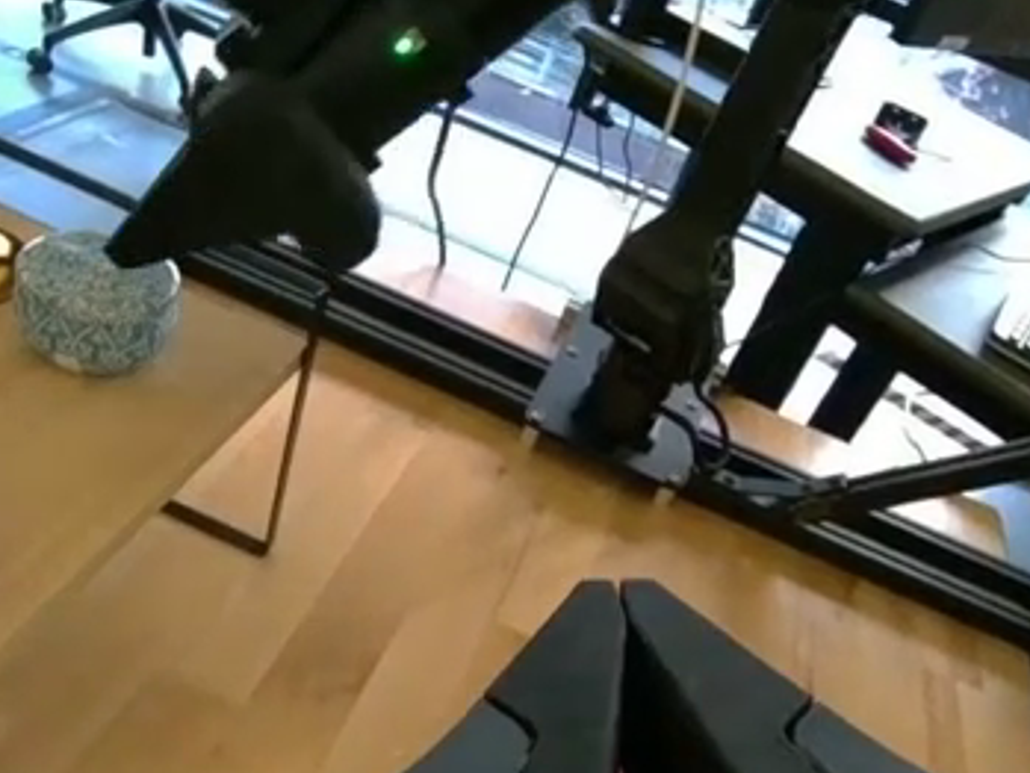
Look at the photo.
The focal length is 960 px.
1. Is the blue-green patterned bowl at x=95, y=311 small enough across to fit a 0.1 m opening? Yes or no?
yes
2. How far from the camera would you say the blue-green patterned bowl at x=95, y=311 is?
37.3 cm
